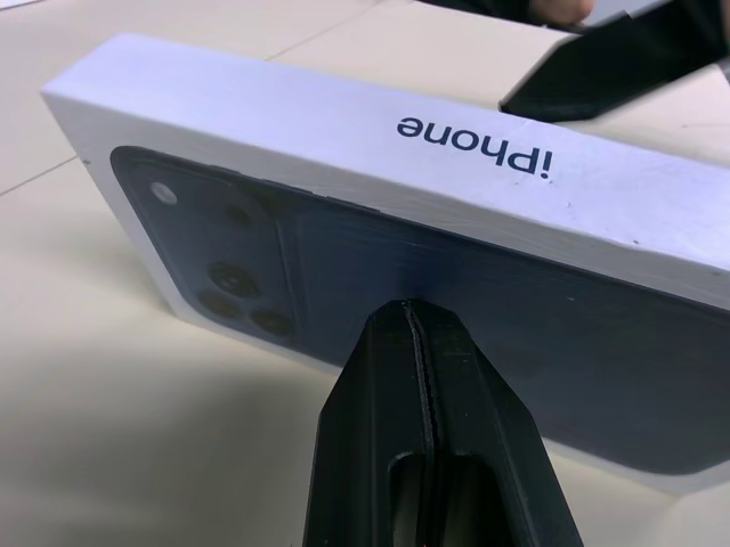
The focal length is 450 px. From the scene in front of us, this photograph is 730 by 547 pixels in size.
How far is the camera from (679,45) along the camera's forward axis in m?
0.12

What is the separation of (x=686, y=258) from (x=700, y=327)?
1.6 cm

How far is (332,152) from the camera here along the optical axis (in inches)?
3.19

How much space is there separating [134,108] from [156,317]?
0.09 metres

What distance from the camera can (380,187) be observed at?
8.0 centimetres

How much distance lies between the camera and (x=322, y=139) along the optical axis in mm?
82

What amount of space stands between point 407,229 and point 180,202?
0.168 feet

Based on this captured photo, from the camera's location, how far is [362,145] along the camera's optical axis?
0.08 m

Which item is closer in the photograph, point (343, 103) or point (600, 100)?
point (343, 103)

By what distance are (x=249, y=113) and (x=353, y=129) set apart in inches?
0.80

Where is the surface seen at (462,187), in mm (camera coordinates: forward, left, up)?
(77, -16, 15)

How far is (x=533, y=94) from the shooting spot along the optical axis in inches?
5.12

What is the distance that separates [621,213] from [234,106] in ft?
0.24

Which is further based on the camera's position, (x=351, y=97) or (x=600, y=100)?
(x=600, y=100)

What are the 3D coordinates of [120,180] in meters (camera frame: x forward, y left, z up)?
(0.099, 0.055, 0.021)

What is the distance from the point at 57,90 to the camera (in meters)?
0.09

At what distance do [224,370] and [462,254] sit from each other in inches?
3.65

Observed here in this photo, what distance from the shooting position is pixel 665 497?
12.9 centimetres

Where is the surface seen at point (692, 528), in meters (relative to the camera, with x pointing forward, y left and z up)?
(0.124, -0.091, -0.070)

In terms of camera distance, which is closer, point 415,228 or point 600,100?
point 415,228

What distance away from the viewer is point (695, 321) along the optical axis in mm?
77
